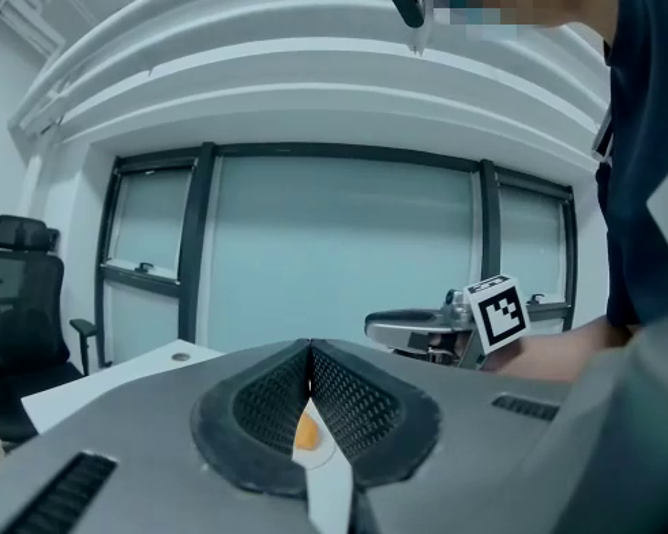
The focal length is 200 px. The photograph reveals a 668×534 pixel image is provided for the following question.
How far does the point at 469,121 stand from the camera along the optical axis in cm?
74.5

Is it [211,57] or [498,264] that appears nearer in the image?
[211,57]

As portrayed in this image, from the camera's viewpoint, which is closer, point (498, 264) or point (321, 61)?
point (321, 61)

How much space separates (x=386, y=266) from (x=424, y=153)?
2.255 feet

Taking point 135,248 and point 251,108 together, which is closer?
point 251,108

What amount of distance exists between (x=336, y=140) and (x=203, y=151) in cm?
80.9

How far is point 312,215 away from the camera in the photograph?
1.10m

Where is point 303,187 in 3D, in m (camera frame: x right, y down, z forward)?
(-0.169, -0.450, 1.092)

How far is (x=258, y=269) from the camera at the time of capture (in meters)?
1.11

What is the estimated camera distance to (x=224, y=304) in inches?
43.95

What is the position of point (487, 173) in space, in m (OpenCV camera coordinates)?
(0.936, -0.523, 1.023)

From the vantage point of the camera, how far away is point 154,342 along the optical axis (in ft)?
3.63

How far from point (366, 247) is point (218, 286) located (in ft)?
2.90

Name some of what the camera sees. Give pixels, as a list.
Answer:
- orange food (304, 432)

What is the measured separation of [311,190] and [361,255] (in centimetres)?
46.1

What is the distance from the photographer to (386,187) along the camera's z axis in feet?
3.60

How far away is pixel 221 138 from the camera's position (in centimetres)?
94.1

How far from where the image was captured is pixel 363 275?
1.11 meters
